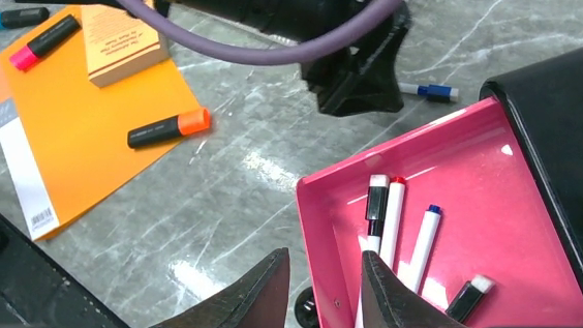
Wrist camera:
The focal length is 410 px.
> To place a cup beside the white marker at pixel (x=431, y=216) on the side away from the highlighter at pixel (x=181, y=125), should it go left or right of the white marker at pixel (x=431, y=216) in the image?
right
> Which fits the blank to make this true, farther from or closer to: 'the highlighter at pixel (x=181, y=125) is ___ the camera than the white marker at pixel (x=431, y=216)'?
farther from
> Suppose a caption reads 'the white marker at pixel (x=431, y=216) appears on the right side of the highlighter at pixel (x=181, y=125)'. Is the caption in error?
no
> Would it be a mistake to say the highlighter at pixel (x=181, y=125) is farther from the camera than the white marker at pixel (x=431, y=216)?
no
